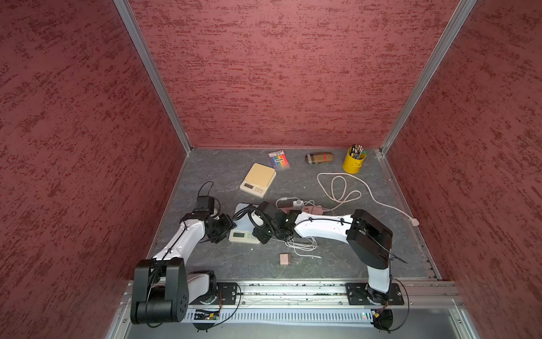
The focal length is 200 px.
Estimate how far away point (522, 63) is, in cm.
56.5
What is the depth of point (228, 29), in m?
0.776
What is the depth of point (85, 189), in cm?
59.8
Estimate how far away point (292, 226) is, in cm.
61.6
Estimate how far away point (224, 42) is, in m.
0.809
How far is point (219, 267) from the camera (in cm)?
81.9
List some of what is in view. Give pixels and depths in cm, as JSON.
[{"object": "yellow pen cup", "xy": [354, 156], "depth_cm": 102.3}, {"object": "aluminium front rail", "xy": [254, 294], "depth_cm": 76.7}, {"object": "brown pencil case", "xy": [315, 157], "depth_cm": 116.1}, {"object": "colourful highlighter pack", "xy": [279, 161], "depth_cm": 115.6}]
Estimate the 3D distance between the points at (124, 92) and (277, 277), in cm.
89.8
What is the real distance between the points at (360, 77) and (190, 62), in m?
0.752
